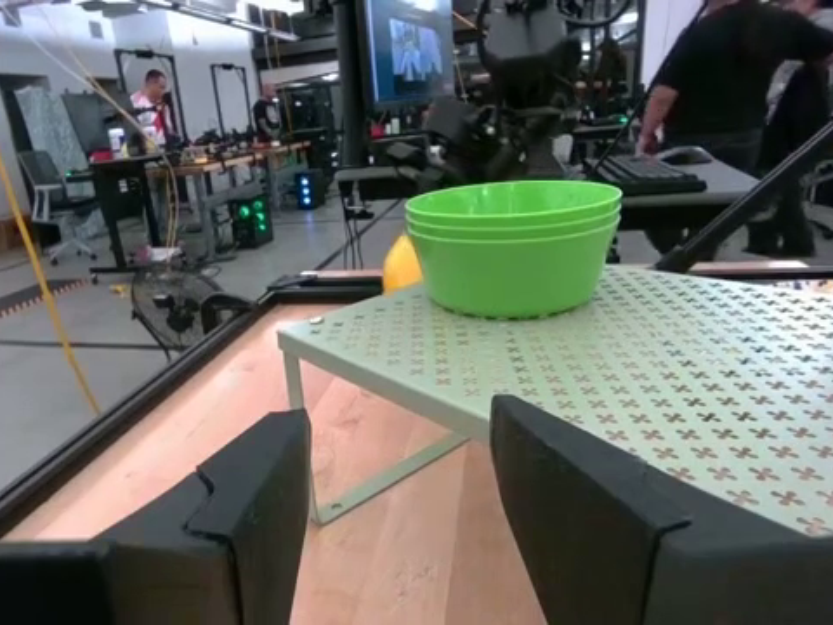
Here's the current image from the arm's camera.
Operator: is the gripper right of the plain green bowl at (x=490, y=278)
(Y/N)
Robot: N
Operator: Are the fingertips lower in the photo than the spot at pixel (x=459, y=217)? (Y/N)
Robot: Y
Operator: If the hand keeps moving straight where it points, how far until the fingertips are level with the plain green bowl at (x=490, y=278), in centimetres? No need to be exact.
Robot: 18 centimetres
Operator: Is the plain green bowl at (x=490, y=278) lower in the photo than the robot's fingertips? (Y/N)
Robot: N
